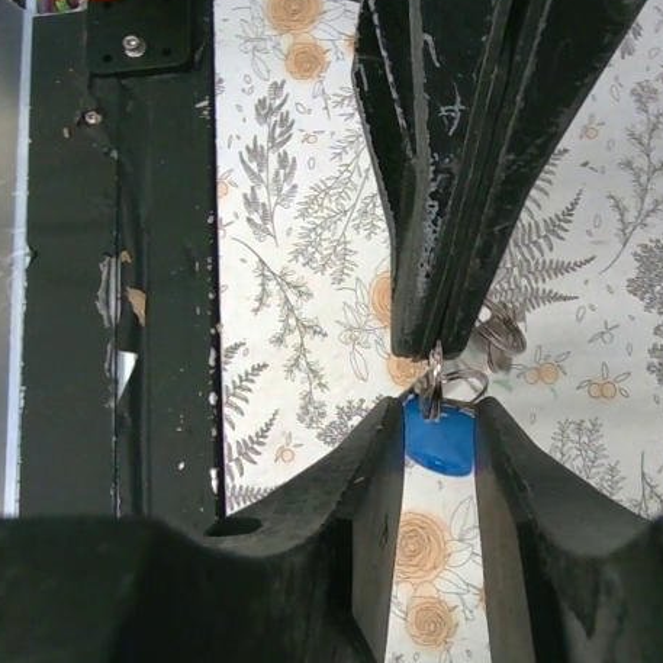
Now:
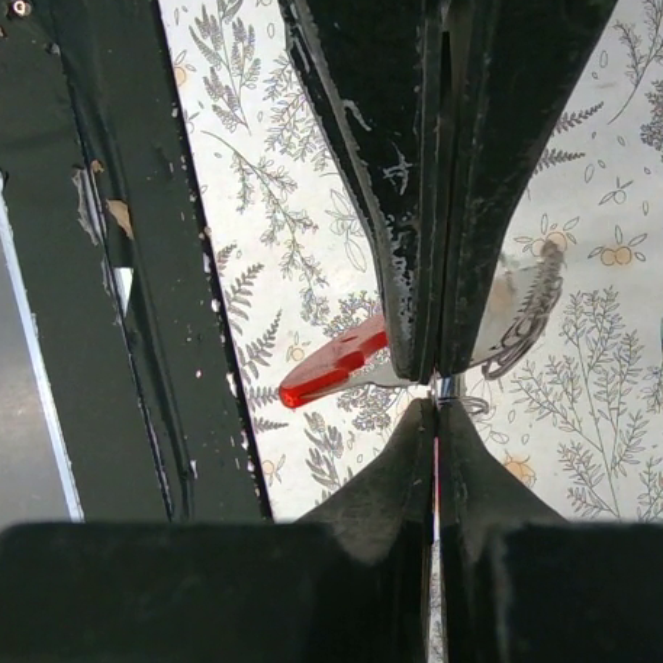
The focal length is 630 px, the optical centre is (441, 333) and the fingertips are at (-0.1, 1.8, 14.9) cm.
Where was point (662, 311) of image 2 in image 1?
[642, 445]
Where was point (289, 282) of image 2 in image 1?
[290, 383]
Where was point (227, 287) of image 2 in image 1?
[228, 382]
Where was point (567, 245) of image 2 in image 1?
[558, 376]
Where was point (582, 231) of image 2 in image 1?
[572, 364]
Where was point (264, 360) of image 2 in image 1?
[252, 458]
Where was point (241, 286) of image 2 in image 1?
[242, 382]
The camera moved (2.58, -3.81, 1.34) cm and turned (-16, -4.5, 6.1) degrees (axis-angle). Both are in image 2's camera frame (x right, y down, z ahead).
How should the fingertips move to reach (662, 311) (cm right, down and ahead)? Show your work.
Same point in image 1: (642, 445)
Lens distortion: small
With the camera's turn undone = (642, 445) rotated by (16, 4.5, -6.1) degrees = (699, 243)
Disparity in y = 243 - 311 = -68 px
Pixels from centre = 243 - 333 = -90 px
Depth = (focal length * move down - pixels from centre * move ahead) / disparity = (630 * (-3.81) - (-90) * 1.34) / (-68) = (-2400.3 - (-120.6)) / (-68) = -2279.7 / (-68) = 33.5 cm
Right of the camera = (x - centre x) * depth / focal length = (662 - 441) * 33.5 / 630 = 11.8 cm
Down from the camera = (y - centre y) * depth / focal length = (311 - 333) * 33.5 / 630 = -1.2 cm
From the fingertips = (right, down, depth) - fingertips = (11.8, -1.2, 33.5) - (-0.1, 1.8, 14.9) = (11.9, -3.0, 18.6) cm
Would the fingertips close on that exact spot? no
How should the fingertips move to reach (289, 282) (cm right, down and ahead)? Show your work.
Same point in image 1: (290, 383)
Lens distortion: small
With the camera's turn undone = (290, 383) rotated by (16, 4.5, -6.1) degrees = (337, 219)
Disparity in y = 219 - 282 = -63 px
Pixels from centre = 219 - 333 = -114 px
Depth = (focal length * move down - pixels from centre * move ahead) / disparity = (630 * (-3.81) - (-114) * 1.34) / (-63) = (-2400.3 - (-152.76)) / (-63) = -2247.54 / (-63) = 35.7 cm
Right of the camera = (x - centre x) * depth / focal length = (289 - 441) * 35.7 / 630 = -8.6 cm
Down from the camera = (y - centre y) * depth / focal length = (282 - 333) * 35.7 / 630 = -2.9 cm
From the fingertips = (right, down, depth) - fingertips = (-8.6, -2.9, 35.7) - (-0.1, 1.8, 14.9) = (-8.5, -4.7, 20.8) cm
Would the fingertips close on that exact spot? no
